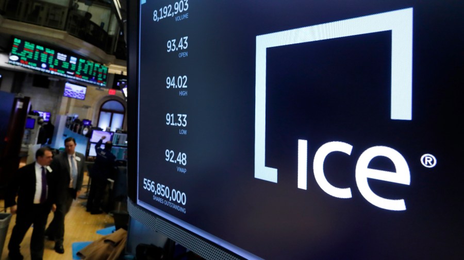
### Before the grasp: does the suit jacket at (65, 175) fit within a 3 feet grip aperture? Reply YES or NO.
YES

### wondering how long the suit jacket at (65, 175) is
about 2.6 feet

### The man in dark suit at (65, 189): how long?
about 5.8 feet

